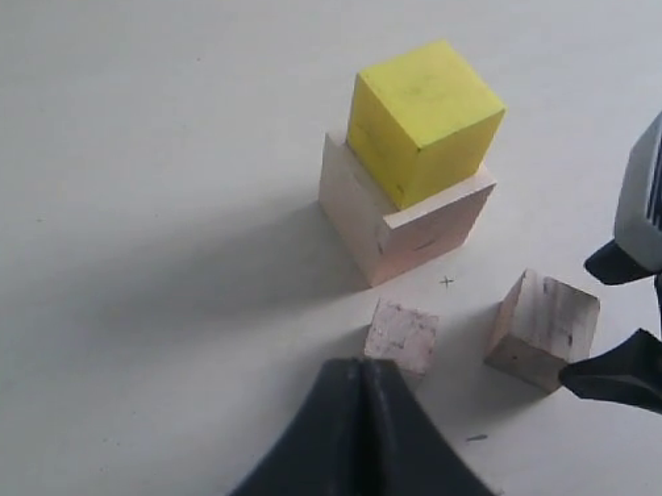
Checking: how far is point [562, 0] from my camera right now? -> ~23.9 inches.
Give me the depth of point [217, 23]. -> ~21.7 inches.
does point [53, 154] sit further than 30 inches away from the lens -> No.
